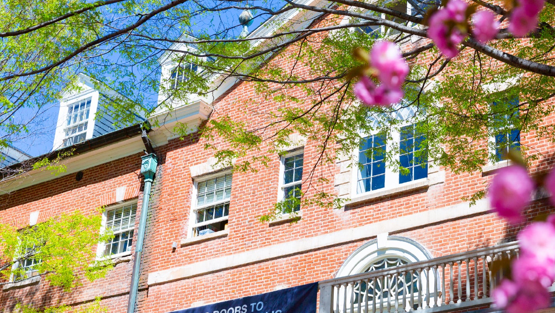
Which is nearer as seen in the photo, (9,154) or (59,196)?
(59,196)

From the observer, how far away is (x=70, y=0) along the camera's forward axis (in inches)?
594

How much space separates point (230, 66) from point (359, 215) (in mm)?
4801

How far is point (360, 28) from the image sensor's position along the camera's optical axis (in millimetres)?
15227

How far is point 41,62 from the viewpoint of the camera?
48.5 ft

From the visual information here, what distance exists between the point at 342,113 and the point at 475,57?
2.45 metres

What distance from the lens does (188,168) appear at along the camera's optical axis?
62.5 feet

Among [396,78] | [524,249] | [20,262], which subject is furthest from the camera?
[20,262]

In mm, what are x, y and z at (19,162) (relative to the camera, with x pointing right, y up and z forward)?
(-6765, -161, 20844)

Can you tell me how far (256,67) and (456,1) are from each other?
10.1 meters

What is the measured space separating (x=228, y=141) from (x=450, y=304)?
586 centimetres

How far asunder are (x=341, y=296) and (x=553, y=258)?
442 inches

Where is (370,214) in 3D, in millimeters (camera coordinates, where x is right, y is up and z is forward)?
(1851, -1142, 15435)

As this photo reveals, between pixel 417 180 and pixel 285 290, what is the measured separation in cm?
339

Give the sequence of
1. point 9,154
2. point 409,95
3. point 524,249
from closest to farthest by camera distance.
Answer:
point 524,249
point 409,95
point 9,154

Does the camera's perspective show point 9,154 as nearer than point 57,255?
No

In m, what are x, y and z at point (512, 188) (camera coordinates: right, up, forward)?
(0.70, -0.10, 2.30)

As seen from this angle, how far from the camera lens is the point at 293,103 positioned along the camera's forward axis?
58.6 ft

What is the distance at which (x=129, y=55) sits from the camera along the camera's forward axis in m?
11.2

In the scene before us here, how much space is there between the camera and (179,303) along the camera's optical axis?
57.4 ft

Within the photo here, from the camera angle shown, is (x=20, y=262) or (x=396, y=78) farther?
(x=20, y=262)

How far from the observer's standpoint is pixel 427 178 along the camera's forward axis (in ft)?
48.8

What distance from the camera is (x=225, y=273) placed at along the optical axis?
17101 millimetres
